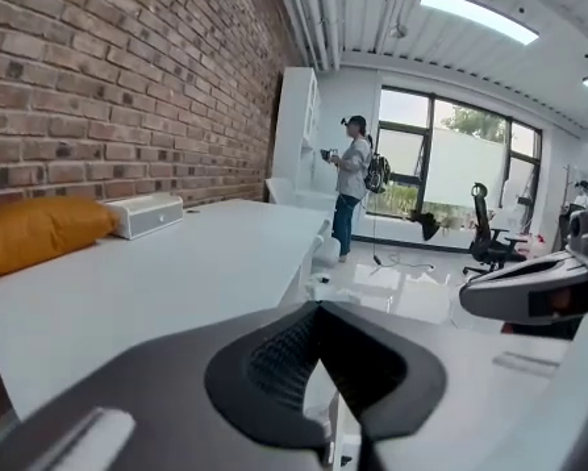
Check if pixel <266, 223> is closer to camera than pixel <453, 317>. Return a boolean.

true

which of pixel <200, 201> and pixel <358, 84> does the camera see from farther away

pixel <358, 84>

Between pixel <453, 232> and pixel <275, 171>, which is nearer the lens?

pixel <275, 171>

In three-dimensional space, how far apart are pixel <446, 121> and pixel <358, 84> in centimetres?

169cm

